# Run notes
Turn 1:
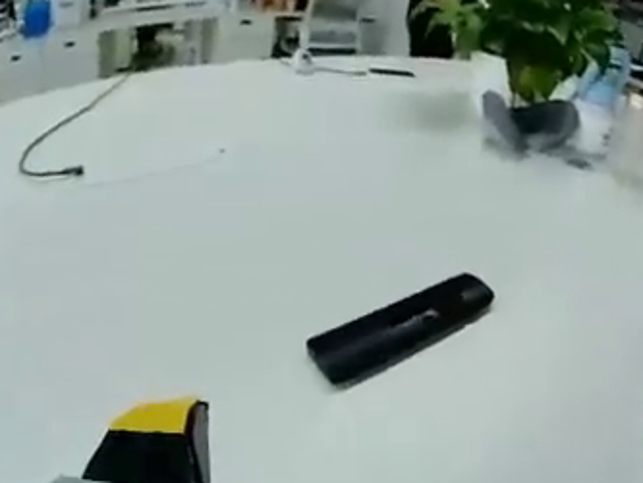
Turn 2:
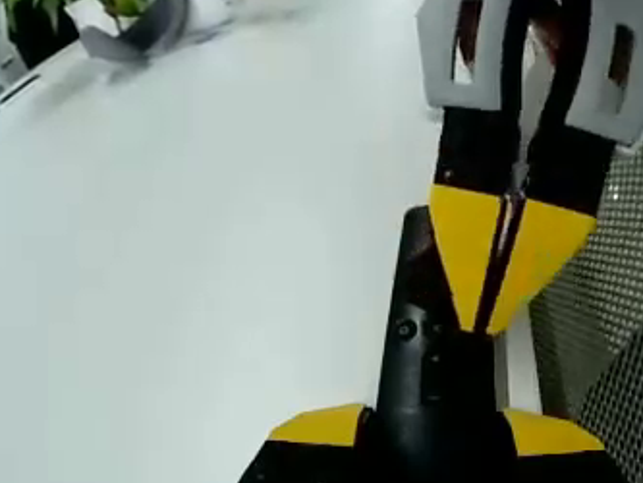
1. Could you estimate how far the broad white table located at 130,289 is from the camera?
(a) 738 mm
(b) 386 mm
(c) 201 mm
(c) 201 mm
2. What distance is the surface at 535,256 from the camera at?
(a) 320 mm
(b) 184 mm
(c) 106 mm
(c) 106 mm
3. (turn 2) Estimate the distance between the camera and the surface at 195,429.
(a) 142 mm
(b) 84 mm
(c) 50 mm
(a) 142 mm
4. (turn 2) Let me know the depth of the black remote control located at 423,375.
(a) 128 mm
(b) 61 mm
(a) 128 mm
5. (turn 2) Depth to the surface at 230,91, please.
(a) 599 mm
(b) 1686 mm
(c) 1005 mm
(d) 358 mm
(d) 358 mm
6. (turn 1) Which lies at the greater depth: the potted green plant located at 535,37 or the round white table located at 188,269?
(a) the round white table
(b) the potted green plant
(b) the potted green plant
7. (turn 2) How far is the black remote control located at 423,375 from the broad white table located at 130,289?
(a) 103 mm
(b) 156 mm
(b) 156 mm
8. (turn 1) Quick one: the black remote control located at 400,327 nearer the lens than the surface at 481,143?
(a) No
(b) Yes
(b) Yes
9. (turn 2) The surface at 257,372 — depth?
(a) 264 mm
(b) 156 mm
(b) 156 mm
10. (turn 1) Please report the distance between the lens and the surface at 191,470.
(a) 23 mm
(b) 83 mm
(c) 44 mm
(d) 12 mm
(b) 83 mm
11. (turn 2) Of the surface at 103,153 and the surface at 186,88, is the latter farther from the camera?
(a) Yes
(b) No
(a) Yes
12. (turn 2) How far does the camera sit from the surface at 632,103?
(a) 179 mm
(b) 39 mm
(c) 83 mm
(c) 83 mm
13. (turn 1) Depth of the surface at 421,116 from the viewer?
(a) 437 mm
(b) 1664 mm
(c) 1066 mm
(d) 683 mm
(d) 683 mm
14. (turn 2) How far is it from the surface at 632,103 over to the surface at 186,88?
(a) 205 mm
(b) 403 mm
(b) 403 mm
